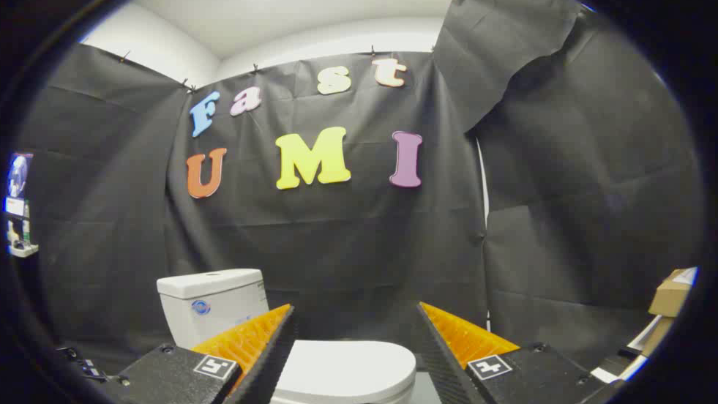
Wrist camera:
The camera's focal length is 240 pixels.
Which object lies further away from the lens, the spot at (x=407, y=154) or the spot at (x=515, y=219)? The spot at (x=407, y=154)
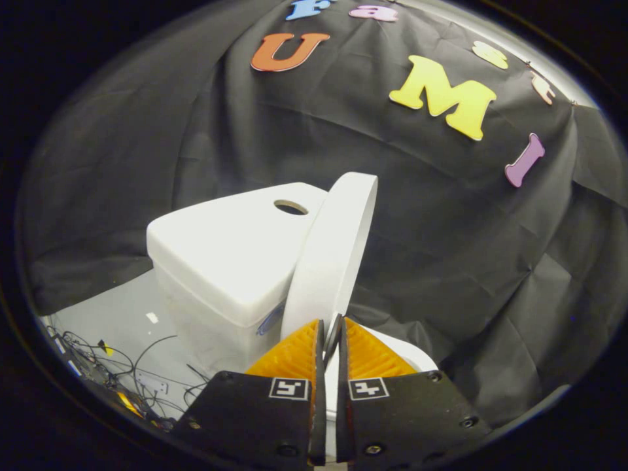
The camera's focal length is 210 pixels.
Which object lies further away from the lens, the white toilet lid seen at (x=334, y=248) or the spot at (x=494, y=176)? The spot at (x=494, y=176)
